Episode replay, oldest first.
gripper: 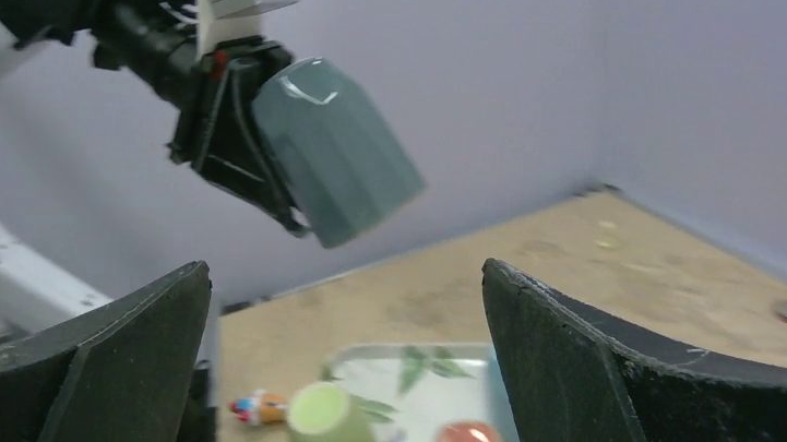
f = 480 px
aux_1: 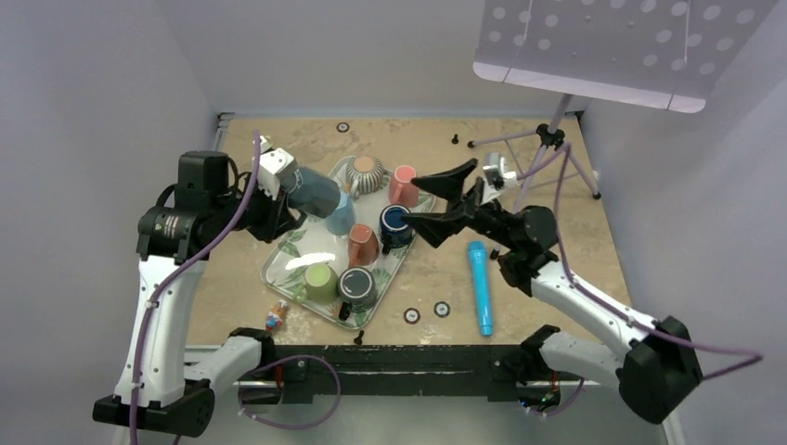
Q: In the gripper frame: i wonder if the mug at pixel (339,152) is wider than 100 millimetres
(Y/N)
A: N
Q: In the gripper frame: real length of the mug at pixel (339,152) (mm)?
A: 110
